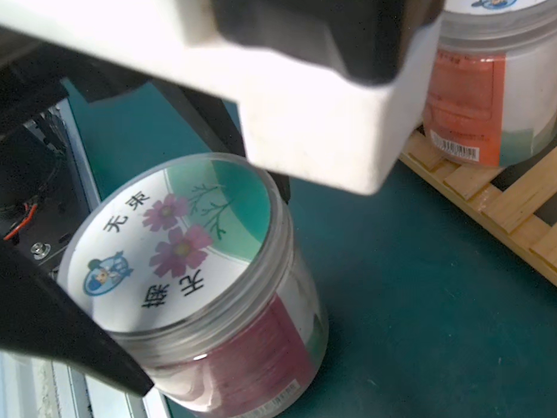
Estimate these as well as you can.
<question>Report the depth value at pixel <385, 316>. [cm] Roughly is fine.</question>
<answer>Pixel <385, 316> sits about 21 cm away.</answer>
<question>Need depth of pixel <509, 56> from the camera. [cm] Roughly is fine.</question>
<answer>Maybe 17 cm.</answer>
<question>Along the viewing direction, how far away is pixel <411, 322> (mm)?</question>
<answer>Roughly 206 mm.</answer>
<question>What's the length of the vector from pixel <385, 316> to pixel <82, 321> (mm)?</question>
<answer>~144 mm</answer>
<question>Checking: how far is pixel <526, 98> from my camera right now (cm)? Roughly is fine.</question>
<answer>That's 18 cm.</answer>
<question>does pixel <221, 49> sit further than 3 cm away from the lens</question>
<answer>yes</answer>
